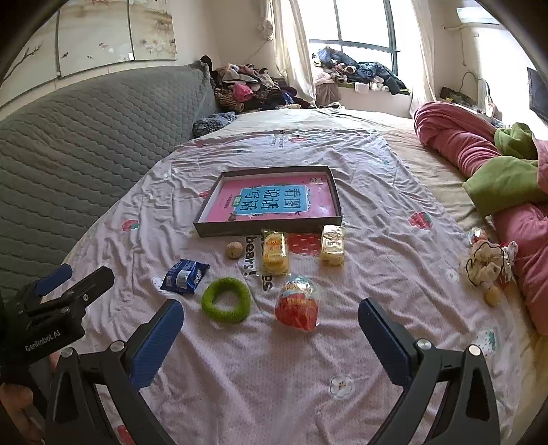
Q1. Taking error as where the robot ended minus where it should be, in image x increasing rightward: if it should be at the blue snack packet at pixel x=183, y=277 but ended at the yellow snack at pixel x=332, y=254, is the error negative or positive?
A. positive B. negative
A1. A. positive

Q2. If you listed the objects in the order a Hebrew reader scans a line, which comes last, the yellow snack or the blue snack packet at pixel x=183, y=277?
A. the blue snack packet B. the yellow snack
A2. A. the blue snack packet

